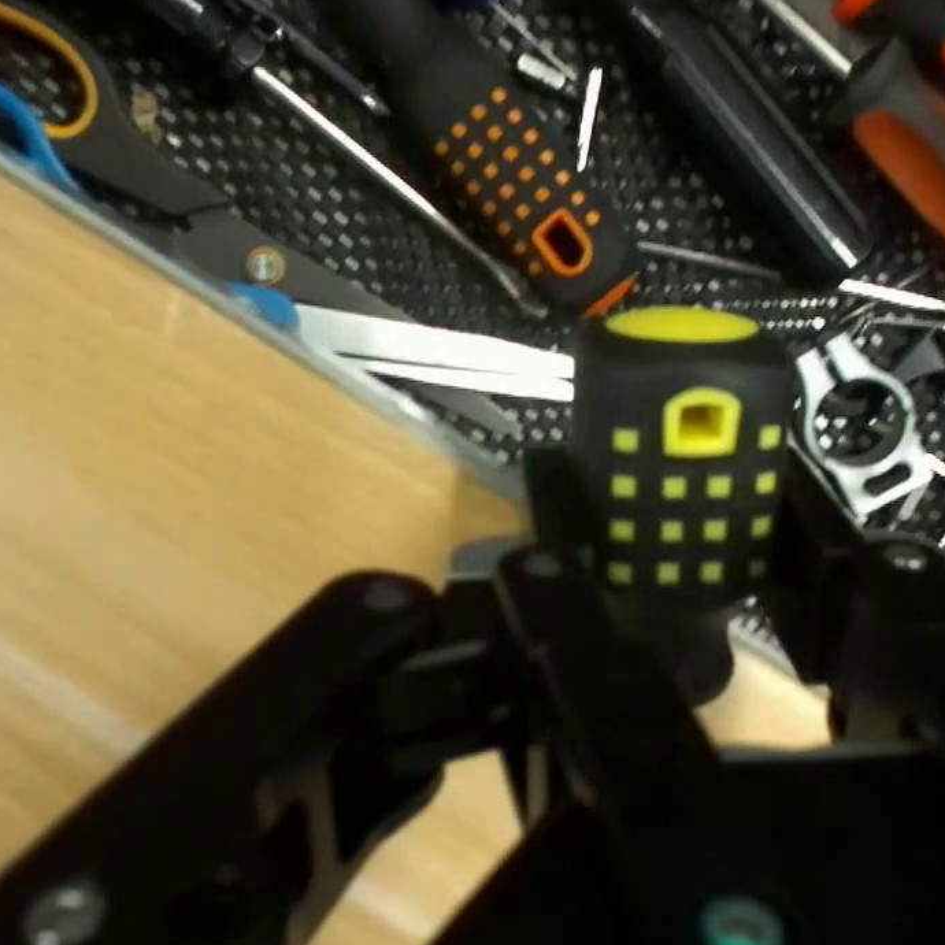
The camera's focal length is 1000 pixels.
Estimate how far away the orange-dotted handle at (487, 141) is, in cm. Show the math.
Real size ≈ 3.5 cm
Endpoints: (444, 176), (527, 109)
Size in the image = √((527 − 444)² + (176 − 109)²) = 107 px
Depth = focal length × real size / size in the image = 1000 × 3.5 / 107 = 32.7 cm
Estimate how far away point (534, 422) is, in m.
0.356
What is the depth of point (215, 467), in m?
0.173
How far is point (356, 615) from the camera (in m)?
0.115
